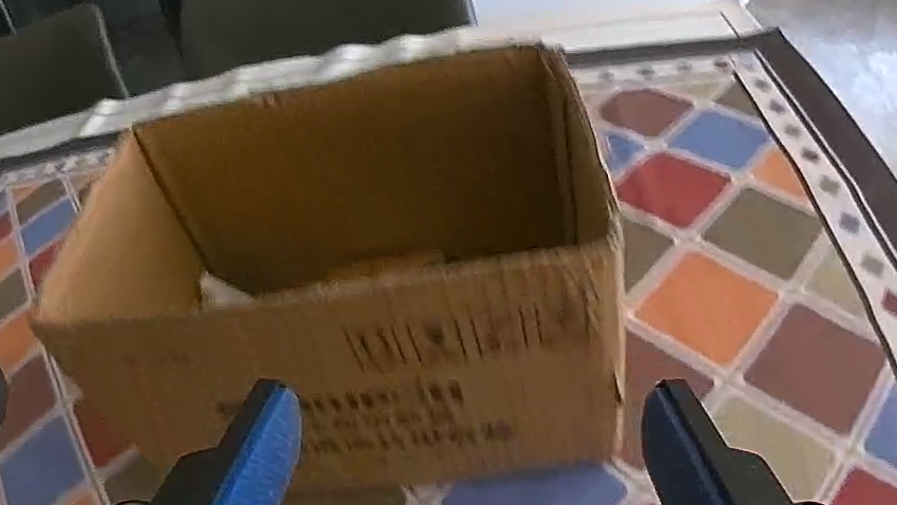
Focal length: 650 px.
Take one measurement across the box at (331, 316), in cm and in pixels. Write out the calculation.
True size ≈ 19.6 cm
Opposite edges: (301, 89), (354, 486)
Apparent size = √((354 - 301)² + (486 - 89)²) = 401 px
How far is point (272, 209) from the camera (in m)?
0.36
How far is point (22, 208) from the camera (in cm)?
60.2
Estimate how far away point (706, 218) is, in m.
0.41
